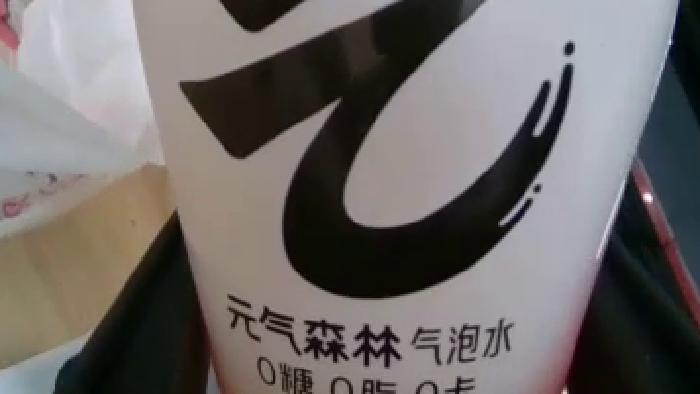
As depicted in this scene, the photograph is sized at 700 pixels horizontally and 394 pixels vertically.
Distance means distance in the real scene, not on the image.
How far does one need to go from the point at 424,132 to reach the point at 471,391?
0.038 metres

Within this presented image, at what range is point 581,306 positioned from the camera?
0.091m

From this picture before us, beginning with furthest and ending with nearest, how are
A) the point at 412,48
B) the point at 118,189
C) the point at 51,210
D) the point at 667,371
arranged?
the point at 118,189
the point at 51,210
the point at 667,371
the point at 412,48

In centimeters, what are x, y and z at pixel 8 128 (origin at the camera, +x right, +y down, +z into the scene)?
(-10.9, -2.2, 20.5)

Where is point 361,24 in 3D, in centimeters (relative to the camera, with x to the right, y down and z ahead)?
(0.1, -1.7, 6.4)

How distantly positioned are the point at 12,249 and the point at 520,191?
223 millimetres

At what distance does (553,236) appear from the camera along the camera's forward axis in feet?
0.257

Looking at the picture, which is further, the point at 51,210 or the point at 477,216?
the point at 51,210

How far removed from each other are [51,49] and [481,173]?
0.304 metres

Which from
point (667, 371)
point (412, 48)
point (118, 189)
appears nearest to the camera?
point (412, 48)

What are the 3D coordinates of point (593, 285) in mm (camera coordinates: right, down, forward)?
(35, 13, 93)

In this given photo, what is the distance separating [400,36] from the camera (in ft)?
0.211

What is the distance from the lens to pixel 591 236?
0.271 ft

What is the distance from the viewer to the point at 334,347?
82 mm

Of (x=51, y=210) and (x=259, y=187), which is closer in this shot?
(x=259, y=187)

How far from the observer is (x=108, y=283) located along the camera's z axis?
30.2 centimetres

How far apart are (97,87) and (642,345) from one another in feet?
0.943

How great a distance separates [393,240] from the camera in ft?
0.243

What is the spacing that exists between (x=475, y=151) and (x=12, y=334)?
20.8 cm

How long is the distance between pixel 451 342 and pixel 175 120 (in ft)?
0.142

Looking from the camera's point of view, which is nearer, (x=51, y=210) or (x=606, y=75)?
(x=606, y=75)

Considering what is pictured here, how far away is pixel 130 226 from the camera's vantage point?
0.353m

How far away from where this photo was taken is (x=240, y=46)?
0.067 meters
